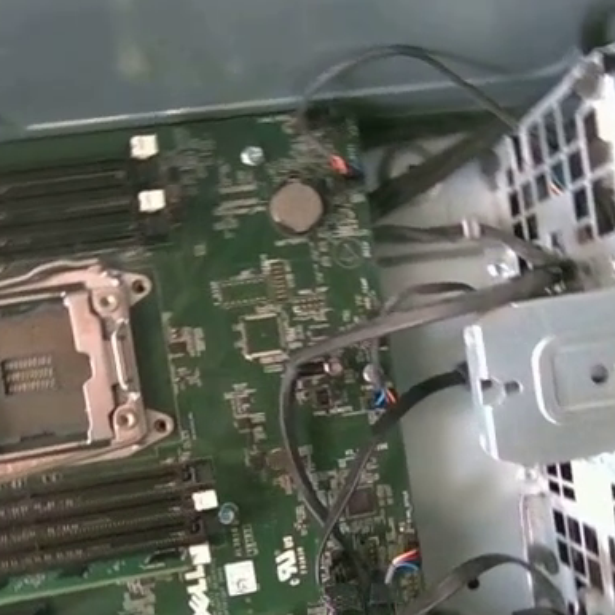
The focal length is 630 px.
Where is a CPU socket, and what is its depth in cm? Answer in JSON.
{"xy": [23, 359], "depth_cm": 24.2}
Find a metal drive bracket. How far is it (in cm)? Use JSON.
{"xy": [579, 375], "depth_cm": 18.5}
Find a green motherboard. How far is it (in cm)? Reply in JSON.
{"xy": [136, 545], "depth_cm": 24.6}
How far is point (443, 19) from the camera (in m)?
0.206
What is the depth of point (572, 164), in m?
0.218
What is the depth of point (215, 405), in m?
0.253
